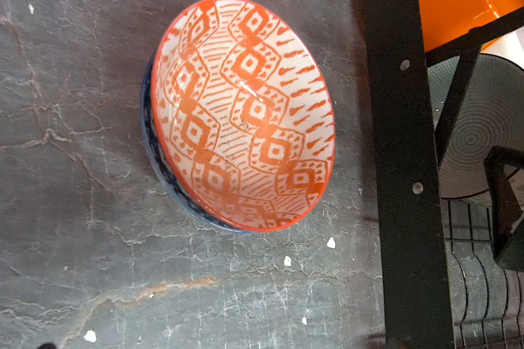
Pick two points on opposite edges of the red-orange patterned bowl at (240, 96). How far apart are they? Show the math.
Physical span ≈ 11.5 cm
Edges: (202, 1), (283, 228)
Span in pixels = sqrt((283 - 202)^2 + (228 - 1)^2) = 241 px
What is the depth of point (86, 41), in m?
0.209
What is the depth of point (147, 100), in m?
0.149
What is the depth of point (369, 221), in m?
0.301
